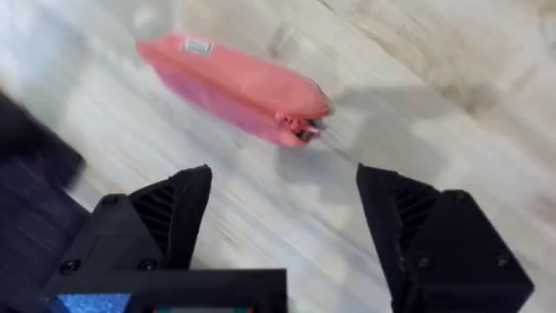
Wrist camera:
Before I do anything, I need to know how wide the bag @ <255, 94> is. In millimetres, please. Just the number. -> 80
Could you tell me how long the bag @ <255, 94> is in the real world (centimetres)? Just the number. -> 23.4
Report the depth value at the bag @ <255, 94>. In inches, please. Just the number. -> 13.3
